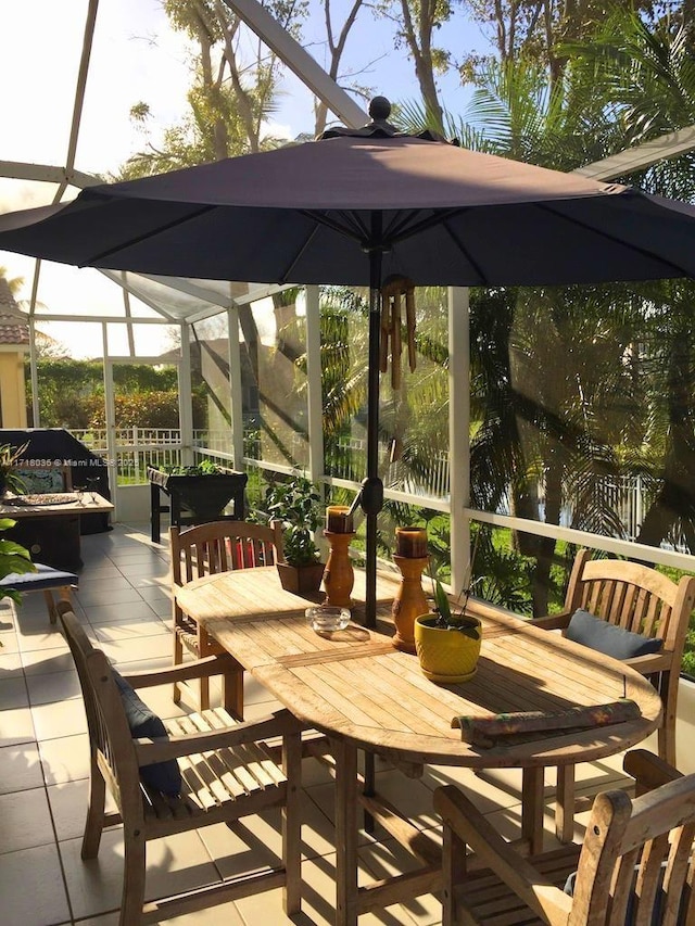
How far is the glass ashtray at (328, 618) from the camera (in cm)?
243.0
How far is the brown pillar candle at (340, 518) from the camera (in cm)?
262.7
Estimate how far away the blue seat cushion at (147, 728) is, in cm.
205.9
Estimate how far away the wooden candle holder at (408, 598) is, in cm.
228.3
